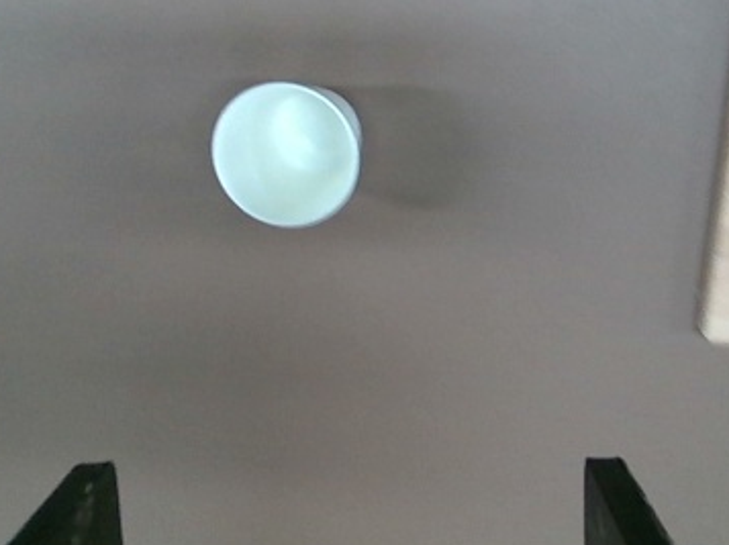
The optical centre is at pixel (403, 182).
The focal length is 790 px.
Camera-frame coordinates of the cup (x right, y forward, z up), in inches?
[-2.7, 18.7, 1.0]

